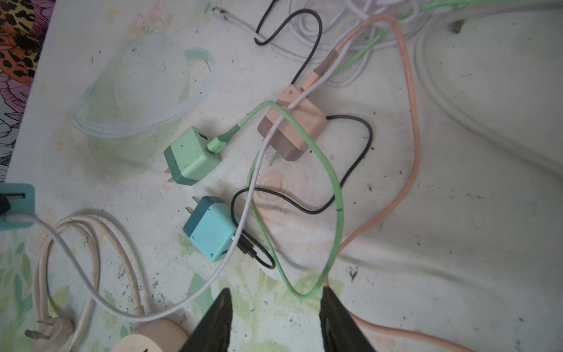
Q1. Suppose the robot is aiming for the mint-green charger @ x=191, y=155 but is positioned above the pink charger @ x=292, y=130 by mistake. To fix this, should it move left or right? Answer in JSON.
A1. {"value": "left"}

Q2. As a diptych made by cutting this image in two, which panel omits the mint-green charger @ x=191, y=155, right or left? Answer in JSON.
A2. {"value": "right"}

